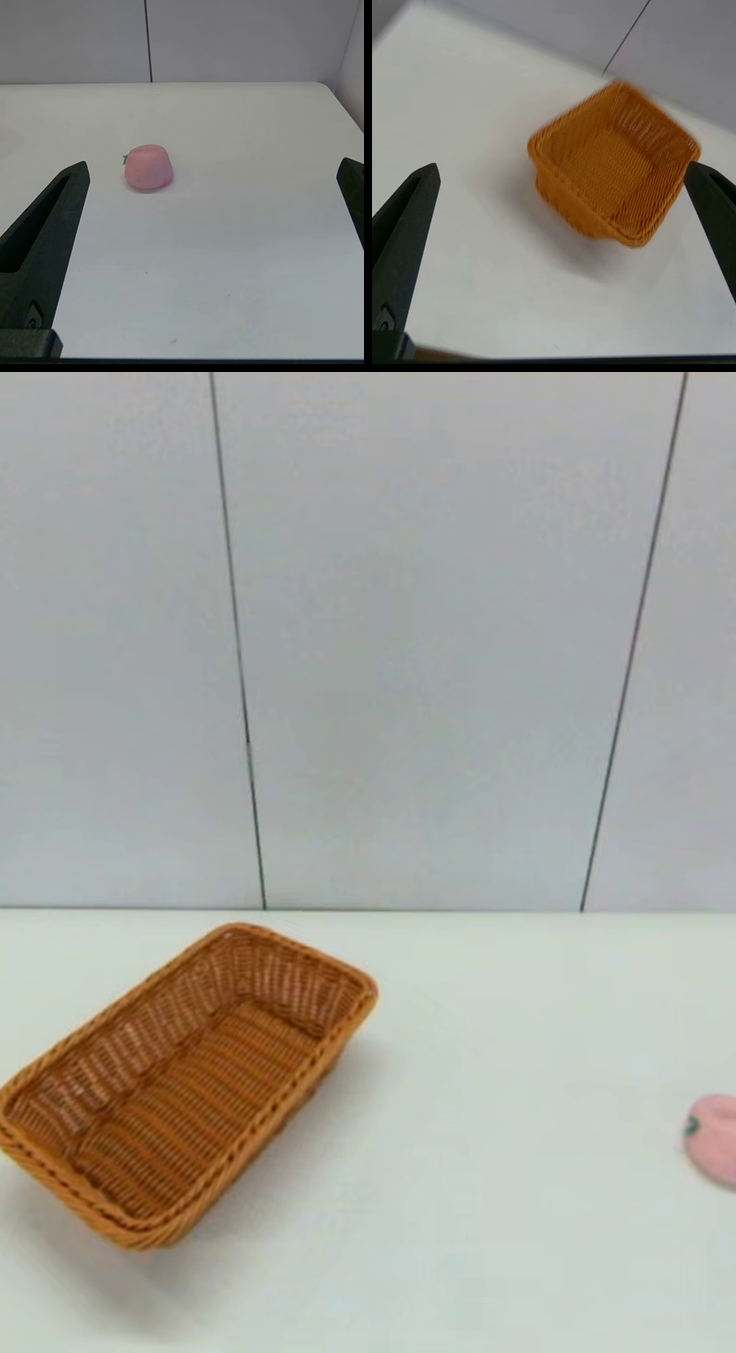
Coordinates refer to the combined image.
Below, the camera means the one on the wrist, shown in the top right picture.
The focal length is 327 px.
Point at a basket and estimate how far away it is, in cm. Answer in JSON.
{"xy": [615, 161], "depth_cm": 55.8}
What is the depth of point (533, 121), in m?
0.536
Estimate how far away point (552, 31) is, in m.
0.651
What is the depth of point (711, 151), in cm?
70.2
